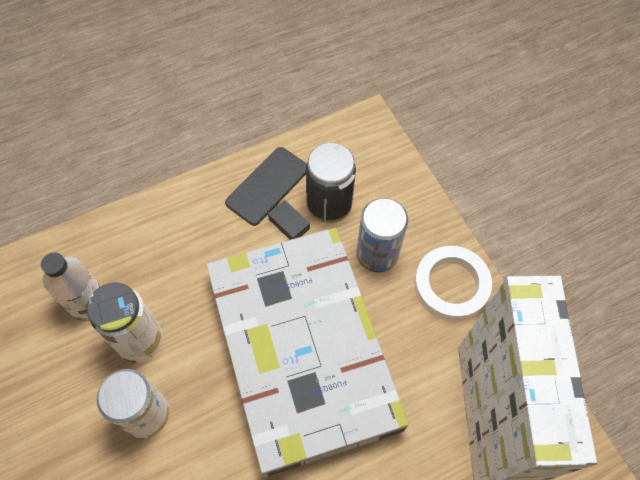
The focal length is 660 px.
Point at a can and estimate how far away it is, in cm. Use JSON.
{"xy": [381, 234], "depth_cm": 89.9}
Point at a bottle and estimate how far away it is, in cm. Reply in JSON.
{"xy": [69, 283], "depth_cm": 86.9}
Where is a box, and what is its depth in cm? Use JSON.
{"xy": [304, 352], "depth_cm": 89.7}
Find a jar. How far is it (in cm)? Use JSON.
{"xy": [330, 182], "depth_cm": 93.0}
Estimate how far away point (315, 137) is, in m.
1.11
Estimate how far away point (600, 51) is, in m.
2.15
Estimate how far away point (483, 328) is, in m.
0.81
